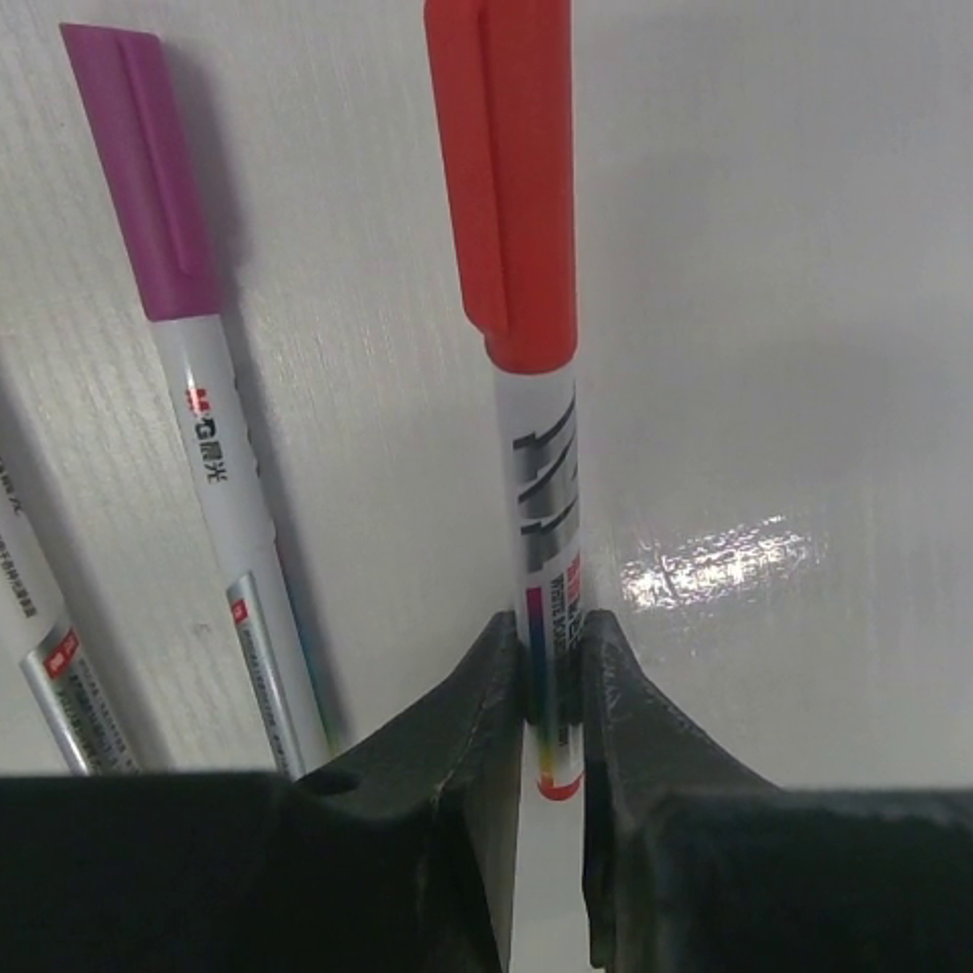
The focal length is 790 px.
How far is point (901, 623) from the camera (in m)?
0.17
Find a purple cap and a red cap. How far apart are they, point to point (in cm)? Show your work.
Purple cap: at (118, 65), depth ≈ 10.8 cm
Red cap: at (497, 51), depth ≈ 6.6 cm
Offset in the image plane ≈ 6.2 cm
Depth offset = 10.8 − 6.6 = 4.2 cm
Total distance = √(offset in the image plane² + depth offset²) = √(6.2² + 4.2²) = 7.5 cm
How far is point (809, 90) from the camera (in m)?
0.13
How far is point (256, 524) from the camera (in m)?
0.13
